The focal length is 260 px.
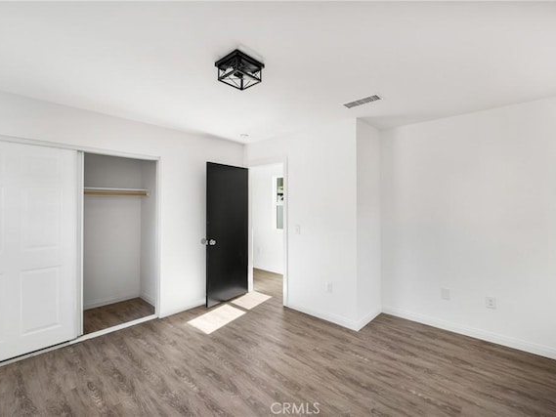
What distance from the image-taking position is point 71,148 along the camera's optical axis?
2.83 metres

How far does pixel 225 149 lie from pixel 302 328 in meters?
2.83

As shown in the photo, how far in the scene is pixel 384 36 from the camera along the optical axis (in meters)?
1.64

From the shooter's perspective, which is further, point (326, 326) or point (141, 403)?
point (326, 326)

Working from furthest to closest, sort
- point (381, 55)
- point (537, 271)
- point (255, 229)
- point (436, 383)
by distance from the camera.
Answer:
point (255, 229) > point (537, 271) > point (436, 383) > point (381, 55)

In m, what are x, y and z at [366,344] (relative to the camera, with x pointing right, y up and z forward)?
(0.95, -1.45, 2.80)

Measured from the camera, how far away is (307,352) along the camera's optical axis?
266 centimetres

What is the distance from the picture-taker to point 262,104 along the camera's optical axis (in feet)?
8.94

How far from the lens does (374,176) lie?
3.53 metres

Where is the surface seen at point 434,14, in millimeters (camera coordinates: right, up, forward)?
(871, 1082, 1454)

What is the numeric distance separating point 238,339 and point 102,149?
103 inches

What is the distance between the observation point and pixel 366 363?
8.03 feet

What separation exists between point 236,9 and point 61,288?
3.13 metres

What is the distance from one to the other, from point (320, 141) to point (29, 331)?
3740mm

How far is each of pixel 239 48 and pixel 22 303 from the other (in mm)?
3078

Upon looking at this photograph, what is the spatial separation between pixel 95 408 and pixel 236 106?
9.19 feet

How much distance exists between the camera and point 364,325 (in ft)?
10.6

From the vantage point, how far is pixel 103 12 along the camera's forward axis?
1.47 m

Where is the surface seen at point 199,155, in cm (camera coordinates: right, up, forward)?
(-114, 77, 389)

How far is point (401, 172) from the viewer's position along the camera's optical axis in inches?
136

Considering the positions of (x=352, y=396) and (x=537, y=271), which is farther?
(x=537, y=271)

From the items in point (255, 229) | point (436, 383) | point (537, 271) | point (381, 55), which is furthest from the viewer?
point (255, 229)

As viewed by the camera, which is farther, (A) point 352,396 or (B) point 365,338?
(B) point 365,338
